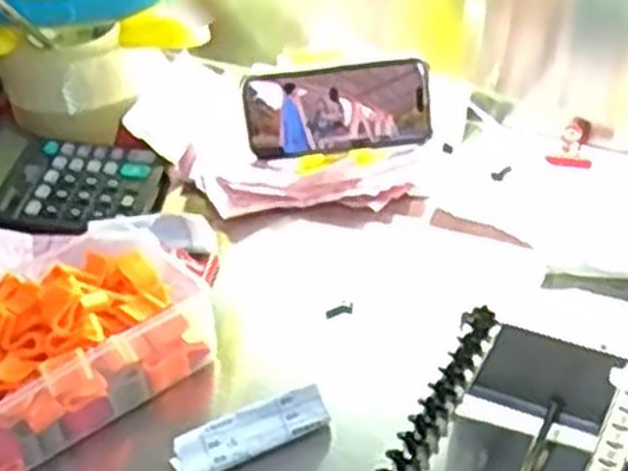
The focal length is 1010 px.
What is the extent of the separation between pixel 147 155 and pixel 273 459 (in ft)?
1.174

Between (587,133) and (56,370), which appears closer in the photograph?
(56,370)

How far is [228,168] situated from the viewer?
2.718ft

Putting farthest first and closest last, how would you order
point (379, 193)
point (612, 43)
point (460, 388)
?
point (612, 43)
point (379, 193)
point (460, 388)

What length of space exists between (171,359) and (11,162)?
0.928 ft

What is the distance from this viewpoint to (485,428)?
630 millimetres

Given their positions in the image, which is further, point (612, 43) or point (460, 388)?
point (612, 43)

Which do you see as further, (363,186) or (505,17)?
(505,17)

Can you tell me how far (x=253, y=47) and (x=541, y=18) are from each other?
29.8 cm

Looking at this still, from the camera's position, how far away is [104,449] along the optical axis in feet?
2.046

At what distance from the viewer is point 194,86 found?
0.899 metres

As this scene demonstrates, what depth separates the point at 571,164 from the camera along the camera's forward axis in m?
0.821

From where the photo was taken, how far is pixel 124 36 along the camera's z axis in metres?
0.839

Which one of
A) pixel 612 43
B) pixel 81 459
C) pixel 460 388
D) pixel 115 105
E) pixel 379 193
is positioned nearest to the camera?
pixel 460 388

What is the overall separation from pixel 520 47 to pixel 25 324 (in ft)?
1.854

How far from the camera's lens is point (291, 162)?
0.836 metres

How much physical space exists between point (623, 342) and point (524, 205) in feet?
0.528

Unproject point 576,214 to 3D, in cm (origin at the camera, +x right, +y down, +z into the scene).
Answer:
(20.2, -1.7, 77.1)

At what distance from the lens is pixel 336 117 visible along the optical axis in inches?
32.75

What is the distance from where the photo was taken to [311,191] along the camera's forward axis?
0.799 meters

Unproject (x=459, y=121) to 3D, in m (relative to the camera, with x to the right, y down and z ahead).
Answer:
(0.126, -0.099, 0.866)

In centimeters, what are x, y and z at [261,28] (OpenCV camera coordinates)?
(-5.5, -21.5, 105.1)

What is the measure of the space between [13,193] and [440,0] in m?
0.482
